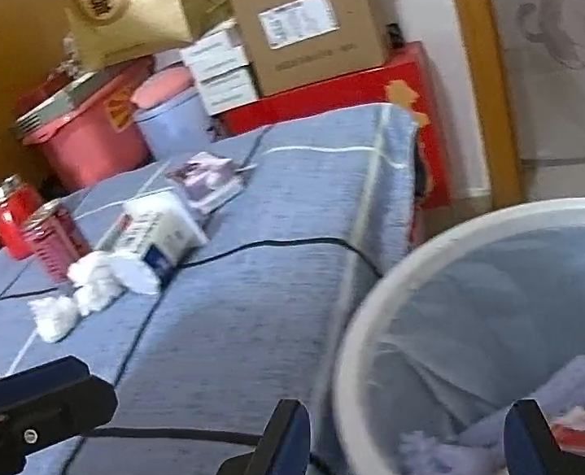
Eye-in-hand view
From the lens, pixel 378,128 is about 0.516 metres away.
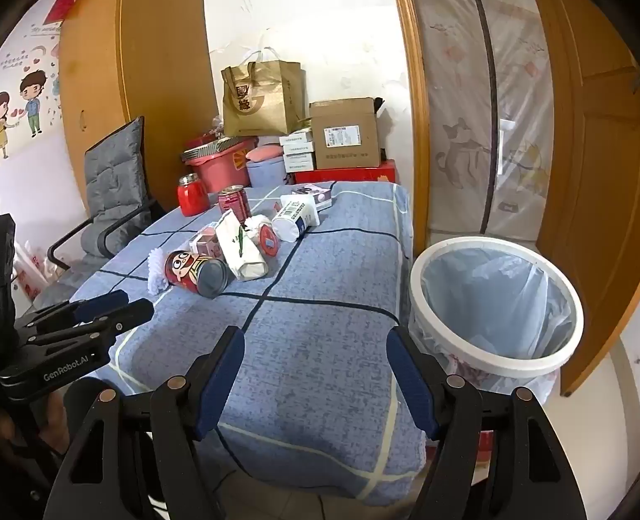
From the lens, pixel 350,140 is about 0.860 metres away.
